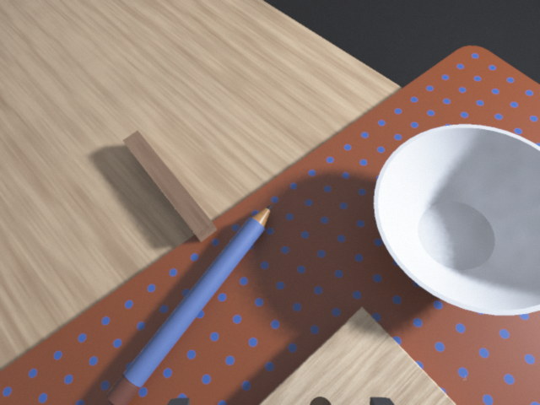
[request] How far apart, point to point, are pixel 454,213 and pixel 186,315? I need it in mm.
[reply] 143
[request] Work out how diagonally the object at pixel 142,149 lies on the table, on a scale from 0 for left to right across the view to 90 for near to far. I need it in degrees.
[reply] 51
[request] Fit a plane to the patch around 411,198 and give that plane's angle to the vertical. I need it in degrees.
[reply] 41
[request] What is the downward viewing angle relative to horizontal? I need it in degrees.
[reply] 64
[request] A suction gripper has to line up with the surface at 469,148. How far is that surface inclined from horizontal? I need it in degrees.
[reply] 53
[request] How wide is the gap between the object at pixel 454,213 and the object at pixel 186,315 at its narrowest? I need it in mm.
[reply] 57
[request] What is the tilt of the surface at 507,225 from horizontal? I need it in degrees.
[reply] 49
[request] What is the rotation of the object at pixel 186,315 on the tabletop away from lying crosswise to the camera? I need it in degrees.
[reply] 53
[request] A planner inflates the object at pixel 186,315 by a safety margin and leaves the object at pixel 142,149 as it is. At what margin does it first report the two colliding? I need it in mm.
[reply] 12
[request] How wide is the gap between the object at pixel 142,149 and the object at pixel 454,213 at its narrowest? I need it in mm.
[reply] 82
